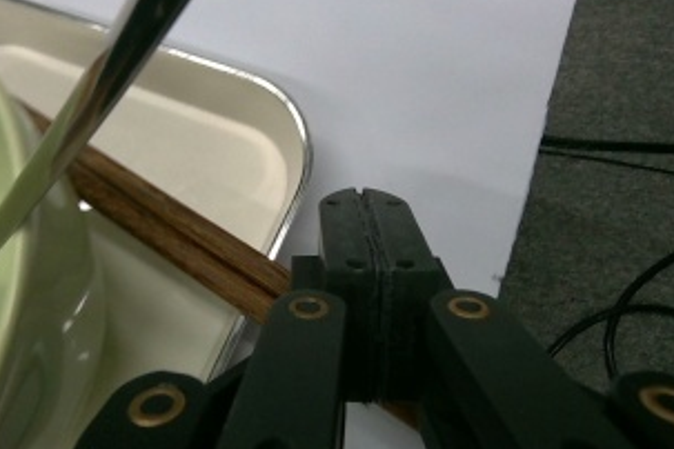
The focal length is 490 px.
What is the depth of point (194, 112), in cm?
15.4
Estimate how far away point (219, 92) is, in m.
0.145
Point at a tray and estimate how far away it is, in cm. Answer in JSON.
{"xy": [205, 132], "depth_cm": 15.1}
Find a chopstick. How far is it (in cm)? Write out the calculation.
Pixel: (205, 250)
Endpoints: (161, 253), (191, 209)
Size in the image = √((191 - 161)² + (253 - 209)²) = 53 px
Actual size ≈ 1.4 cm
Distance from the camera = focal length × actual size / size in the image = 490 × 1.4 / 53 = 12.9 cm
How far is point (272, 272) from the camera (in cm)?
12.1
